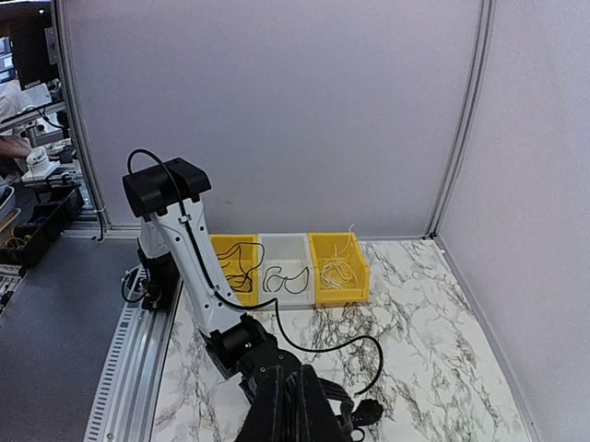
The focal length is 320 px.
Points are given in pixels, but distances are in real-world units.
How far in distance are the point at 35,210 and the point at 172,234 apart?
2.687 ft

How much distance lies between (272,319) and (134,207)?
38.5cm

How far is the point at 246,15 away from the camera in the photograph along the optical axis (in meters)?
0.60

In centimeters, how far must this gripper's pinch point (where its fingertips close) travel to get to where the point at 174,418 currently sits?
50.8

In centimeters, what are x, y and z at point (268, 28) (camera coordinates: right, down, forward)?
(-4.1, -42.4, 62.1)

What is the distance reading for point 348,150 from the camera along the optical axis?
80.3 cm

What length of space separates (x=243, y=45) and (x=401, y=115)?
424 mm

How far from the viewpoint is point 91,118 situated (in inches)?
27.72

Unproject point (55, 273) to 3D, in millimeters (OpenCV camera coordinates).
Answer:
(-637, 150, 708)

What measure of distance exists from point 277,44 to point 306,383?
71.6 centimetres

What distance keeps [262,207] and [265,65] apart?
38.8 cm

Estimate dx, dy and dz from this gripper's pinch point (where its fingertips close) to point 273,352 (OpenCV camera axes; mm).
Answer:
(-17, 101, 248)

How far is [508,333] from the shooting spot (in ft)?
1.83

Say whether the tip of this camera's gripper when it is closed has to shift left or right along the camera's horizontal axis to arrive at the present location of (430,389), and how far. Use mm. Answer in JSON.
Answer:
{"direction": "right", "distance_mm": 274}

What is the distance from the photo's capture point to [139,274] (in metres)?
0.74

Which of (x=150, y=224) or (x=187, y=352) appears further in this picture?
(x=187, y=352)

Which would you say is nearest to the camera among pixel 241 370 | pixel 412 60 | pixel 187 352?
pixel 241 370

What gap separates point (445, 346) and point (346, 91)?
627 mm

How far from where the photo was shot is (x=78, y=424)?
408mm

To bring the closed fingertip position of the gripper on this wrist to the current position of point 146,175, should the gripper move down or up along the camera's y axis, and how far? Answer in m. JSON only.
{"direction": "up", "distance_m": 0.110}

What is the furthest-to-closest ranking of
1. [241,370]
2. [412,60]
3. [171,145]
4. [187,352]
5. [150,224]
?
[171,145]
[412,60]
[187,352]
[150,224]
[241,370]

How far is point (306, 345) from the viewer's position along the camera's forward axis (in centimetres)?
60.2

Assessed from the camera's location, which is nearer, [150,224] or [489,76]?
[150,224]

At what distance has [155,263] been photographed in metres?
0.64

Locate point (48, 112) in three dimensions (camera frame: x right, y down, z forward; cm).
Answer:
(-69.9, -31.0, 71.4)

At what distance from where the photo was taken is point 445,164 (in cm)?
83.2

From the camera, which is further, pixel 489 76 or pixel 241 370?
pixel 489 76
